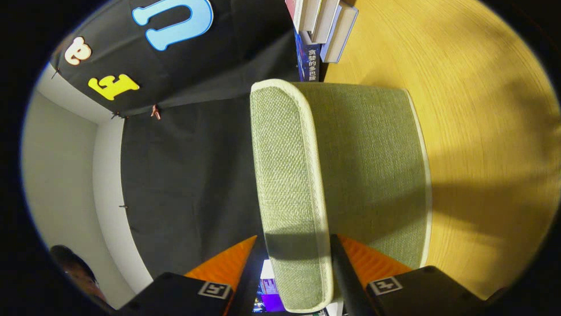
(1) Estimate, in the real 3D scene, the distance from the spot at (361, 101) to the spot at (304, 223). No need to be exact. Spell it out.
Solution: fourteen centimetres
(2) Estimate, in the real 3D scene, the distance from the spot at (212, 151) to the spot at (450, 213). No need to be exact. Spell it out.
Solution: one hundred nine centimetres
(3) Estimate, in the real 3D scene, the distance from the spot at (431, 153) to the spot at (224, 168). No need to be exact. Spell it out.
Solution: one hundred centimetres
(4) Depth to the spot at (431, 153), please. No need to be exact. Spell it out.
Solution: fifteen centimetres
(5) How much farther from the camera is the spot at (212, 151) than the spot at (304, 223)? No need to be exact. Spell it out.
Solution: ninety-one centimetres
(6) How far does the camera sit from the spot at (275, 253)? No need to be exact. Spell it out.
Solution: fourteen centimetres
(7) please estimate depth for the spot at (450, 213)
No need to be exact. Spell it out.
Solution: twelve centimetres
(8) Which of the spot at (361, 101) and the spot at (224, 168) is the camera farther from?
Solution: the spot at (224, 168)
